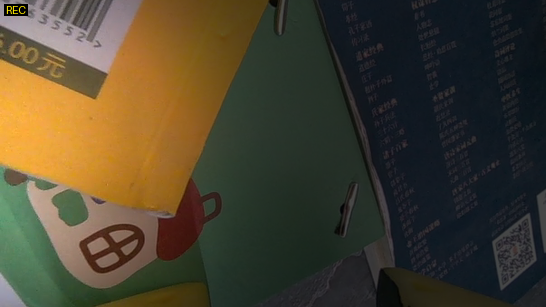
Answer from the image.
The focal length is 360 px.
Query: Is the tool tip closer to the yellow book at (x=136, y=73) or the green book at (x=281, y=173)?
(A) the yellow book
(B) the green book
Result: (B)
